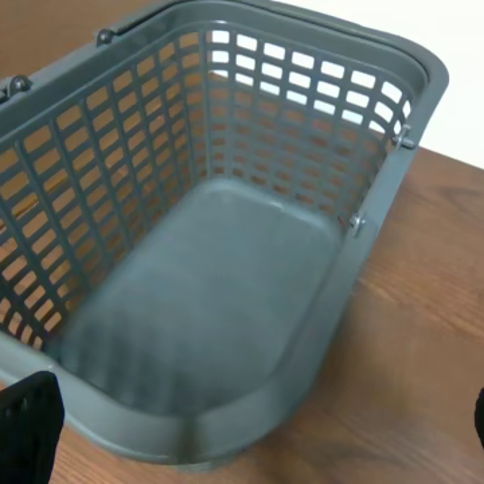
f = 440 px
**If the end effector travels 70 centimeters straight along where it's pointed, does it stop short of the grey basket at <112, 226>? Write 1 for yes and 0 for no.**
0

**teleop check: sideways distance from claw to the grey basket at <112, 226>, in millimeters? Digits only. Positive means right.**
-177

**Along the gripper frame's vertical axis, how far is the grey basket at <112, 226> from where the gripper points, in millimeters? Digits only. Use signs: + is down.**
131

